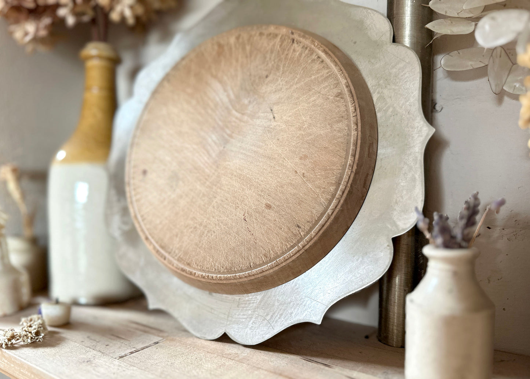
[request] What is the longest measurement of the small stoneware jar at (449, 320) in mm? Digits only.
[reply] 92
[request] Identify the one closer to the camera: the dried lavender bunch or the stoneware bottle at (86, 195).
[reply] dried lavender bunch
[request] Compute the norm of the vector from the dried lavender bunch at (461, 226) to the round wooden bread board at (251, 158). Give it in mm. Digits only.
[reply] 195
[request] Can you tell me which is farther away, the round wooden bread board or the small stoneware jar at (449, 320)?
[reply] round wooden bread board
